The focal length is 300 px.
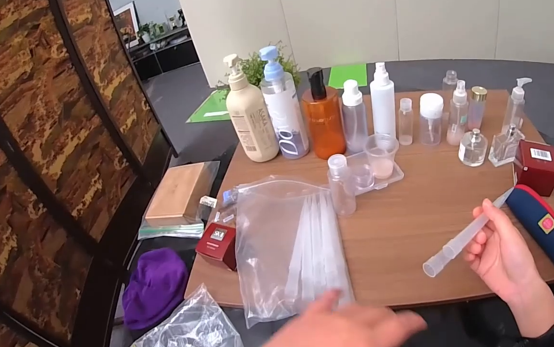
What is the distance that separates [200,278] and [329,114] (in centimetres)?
38.7

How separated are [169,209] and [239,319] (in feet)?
0.913

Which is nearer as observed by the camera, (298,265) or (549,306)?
(549,306)

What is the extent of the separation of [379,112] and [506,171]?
0.280m

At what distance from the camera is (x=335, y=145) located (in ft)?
1.947

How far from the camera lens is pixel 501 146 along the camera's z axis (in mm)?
434

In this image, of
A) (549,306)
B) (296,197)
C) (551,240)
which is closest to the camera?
(549,306)

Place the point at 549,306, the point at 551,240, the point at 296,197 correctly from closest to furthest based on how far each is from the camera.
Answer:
the point at 549,306 < the point at 551,240 < the point at 296,197

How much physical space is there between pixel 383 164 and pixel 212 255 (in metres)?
0.342

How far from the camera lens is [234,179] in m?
0.647

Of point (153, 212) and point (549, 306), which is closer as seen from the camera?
point (549, 306)

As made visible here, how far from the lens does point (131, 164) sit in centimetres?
146.4

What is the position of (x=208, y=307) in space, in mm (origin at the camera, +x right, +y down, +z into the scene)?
(-118, 210, 433)

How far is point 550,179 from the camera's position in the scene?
34.2 cm

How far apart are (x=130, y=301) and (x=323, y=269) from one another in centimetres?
36.2

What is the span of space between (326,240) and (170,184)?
1.260ft

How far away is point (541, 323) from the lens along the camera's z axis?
0.645 feet

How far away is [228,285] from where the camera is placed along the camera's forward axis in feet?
1.547

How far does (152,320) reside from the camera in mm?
453

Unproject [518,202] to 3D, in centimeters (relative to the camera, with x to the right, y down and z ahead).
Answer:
(37.8, 4.7, 35.0)

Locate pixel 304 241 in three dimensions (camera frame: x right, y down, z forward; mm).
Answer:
(41, 107, 453)

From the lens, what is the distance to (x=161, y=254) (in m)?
0.561
